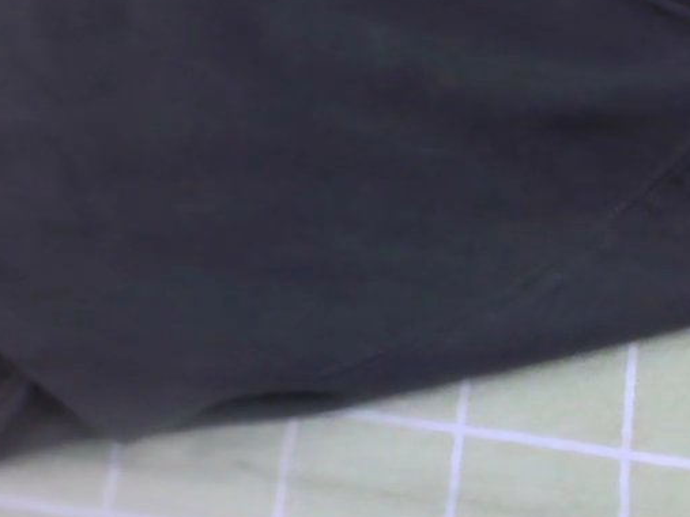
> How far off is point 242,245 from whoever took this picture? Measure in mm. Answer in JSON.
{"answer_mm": 369}
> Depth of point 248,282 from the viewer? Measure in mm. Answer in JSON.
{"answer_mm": 366}
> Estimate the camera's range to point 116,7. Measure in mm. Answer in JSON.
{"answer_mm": 387}
